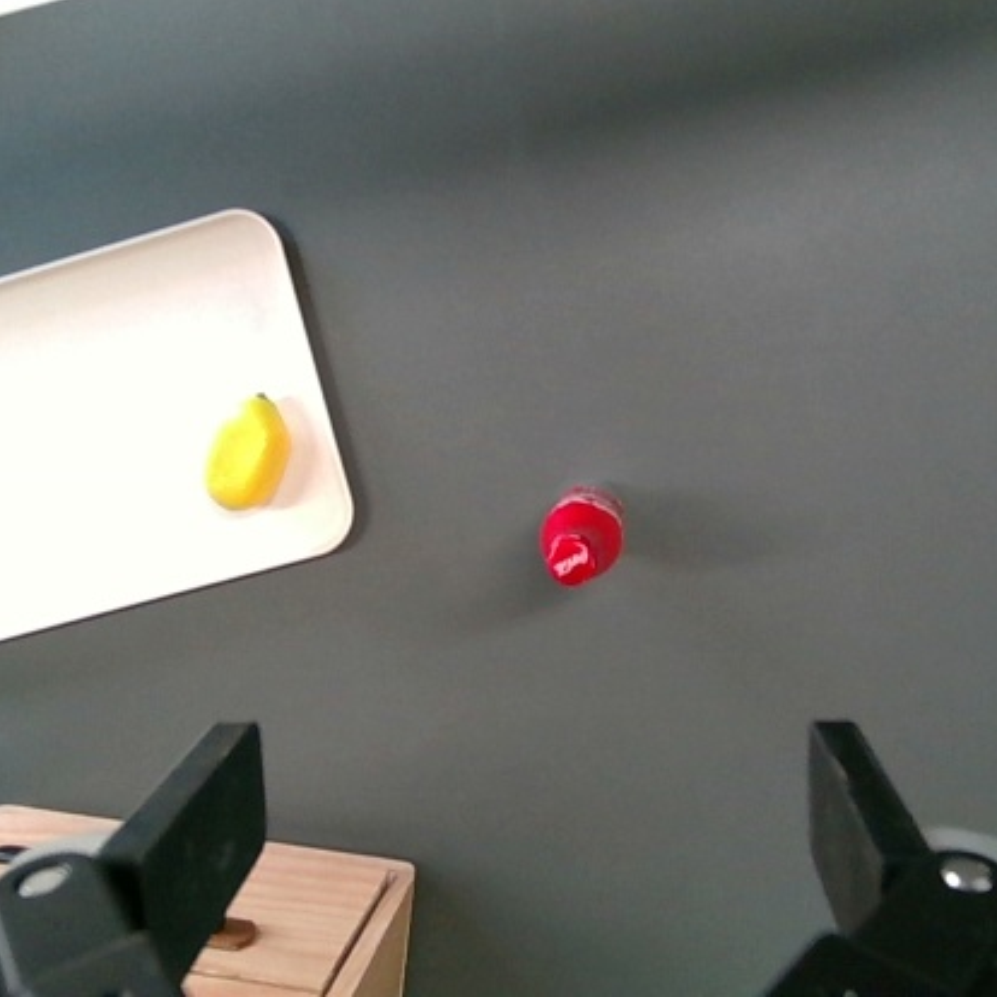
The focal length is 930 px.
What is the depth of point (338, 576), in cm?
69.8
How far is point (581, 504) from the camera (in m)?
0.595
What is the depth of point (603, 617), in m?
0.692
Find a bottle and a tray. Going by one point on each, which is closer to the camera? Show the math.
Bottle: pixel (579, 540), depth ≈ 53.1 cm
Tray: pixel (22, 468), depth ≈ 70.3 cm
Depths: 53.1 < 70.3
Answer: bottle
